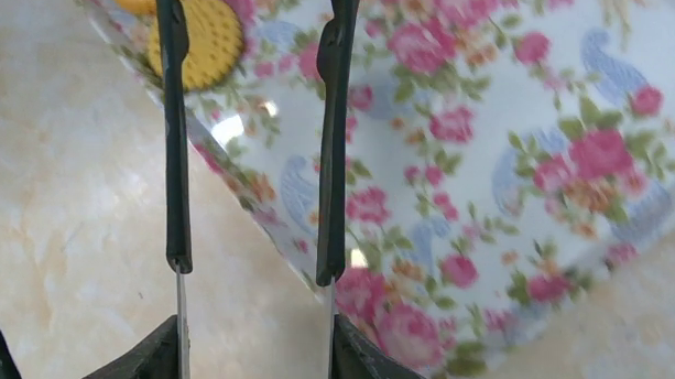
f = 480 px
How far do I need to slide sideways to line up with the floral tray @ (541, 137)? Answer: About 12.6 cm right.
